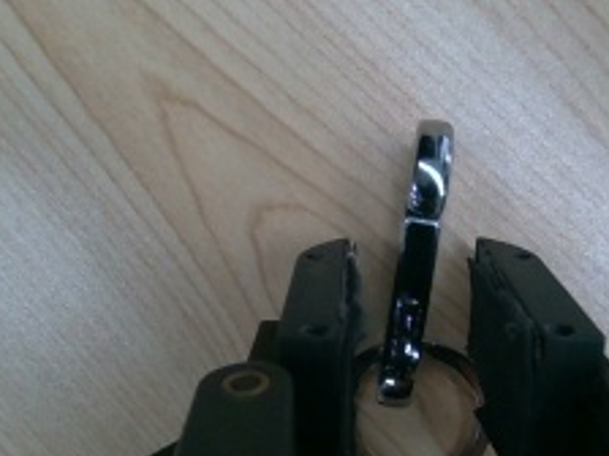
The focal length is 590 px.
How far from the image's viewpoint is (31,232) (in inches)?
4.65

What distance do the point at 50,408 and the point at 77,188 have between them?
42 mm

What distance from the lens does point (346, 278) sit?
0.272 feet

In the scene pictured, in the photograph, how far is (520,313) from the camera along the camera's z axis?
0.072 metres

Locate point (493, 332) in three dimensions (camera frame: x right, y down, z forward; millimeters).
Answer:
(27, 15, 81)

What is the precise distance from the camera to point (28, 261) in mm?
118

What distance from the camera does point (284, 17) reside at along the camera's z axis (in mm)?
114

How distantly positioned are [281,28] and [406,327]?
0.064m

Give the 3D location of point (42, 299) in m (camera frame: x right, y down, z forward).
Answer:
(-0.050, 0.014, 0.117)

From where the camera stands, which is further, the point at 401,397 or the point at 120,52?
the point at 120,52

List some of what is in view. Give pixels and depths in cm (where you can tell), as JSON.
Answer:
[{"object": "chrome clip", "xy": [417, 256], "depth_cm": 8.9}, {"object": "key ring", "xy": [414, 432]}]

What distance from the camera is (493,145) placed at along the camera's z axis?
4.32 inches

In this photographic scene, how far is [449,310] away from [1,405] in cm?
8.8

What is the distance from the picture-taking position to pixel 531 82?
109mm

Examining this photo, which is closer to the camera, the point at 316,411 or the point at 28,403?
the point at 316,411

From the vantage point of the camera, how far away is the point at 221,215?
11.4 cm

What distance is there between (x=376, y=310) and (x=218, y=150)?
0.140 ft

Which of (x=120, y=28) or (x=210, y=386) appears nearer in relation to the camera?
(x=210, y=386)
